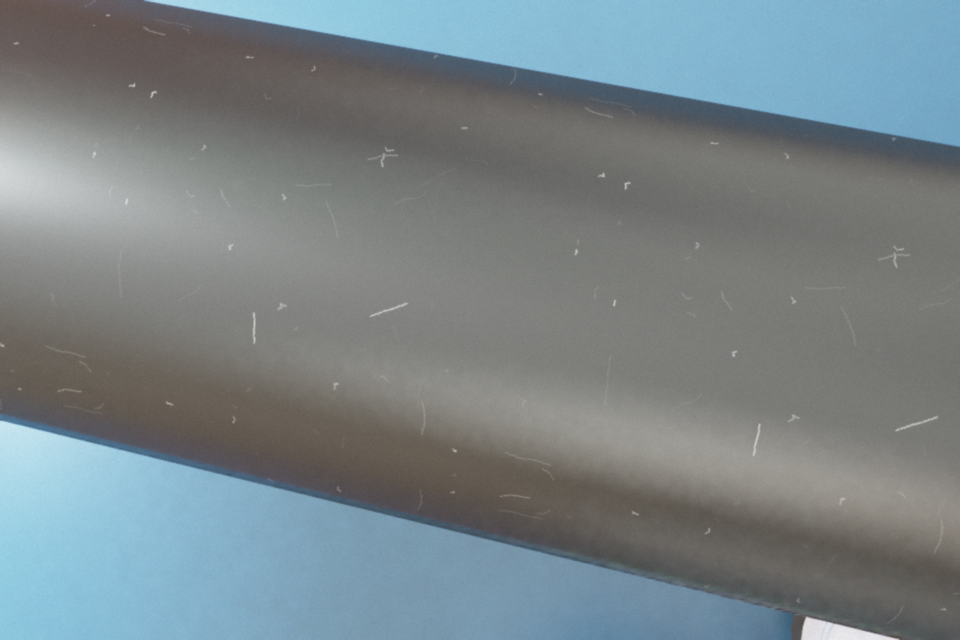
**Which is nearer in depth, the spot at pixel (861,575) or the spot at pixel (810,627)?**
It looks like the spot at pixel (861,575) is nearer.

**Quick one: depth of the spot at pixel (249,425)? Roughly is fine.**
It's about 14 cm away.

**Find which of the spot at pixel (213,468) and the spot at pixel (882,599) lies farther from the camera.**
That would be the spot at pixel (213,468).

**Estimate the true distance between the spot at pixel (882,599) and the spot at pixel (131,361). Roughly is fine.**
Somewhere around 9 cm.

